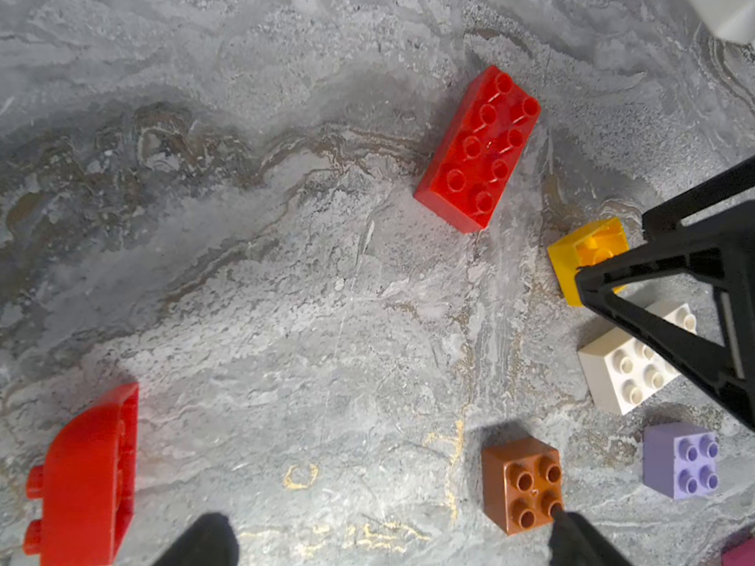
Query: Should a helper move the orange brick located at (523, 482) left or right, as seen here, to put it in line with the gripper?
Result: left
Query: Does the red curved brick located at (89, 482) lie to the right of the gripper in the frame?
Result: no
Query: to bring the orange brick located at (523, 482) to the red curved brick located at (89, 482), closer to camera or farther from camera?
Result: closer
